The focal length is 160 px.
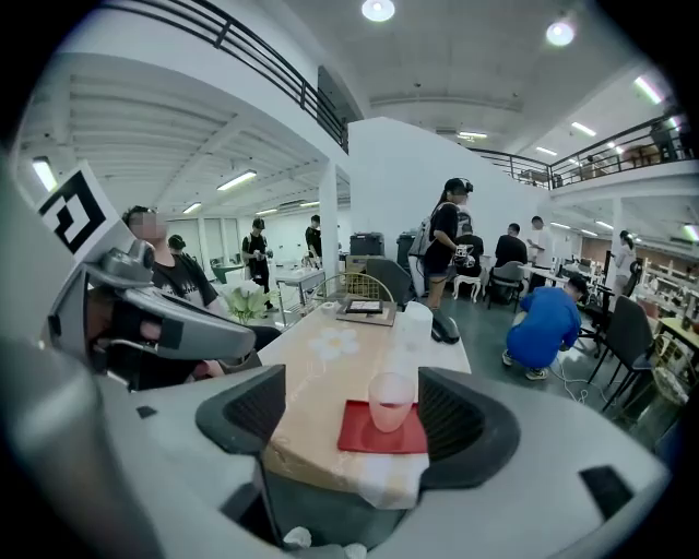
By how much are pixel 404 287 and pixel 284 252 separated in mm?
4684

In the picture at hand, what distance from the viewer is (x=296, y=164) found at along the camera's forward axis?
2.739 meters

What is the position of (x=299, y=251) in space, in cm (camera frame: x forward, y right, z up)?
(491.5, -156.4, 99.5)

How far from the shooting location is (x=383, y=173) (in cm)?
283.5

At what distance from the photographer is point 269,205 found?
430.3 cm

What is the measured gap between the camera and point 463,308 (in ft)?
7.146

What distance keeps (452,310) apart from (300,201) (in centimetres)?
451.4

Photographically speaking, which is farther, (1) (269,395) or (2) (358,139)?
(2) (358,139)

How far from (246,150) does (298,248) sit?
3.195 meters

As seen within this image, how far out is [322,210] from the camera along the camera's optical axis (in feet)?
8.440

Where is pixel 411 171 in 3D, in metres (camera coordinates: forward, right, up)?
(2.697, 1.167, 2.150)

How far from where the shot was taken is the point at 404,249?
259.2 cm

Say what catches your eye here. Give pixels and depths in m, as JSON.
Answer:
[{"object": "cup", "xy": [392, 401], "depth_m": 0.230}]

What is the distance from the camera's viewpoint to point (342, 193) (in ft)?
12.691

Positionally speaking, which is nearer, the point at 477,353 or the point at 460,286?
the point at 477,353

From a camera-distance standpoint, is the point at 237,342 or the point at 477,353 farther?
the point at 477,353

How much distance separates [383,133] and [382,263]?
3.226m

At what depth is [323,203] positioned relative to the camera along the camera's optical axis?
254.2 cm
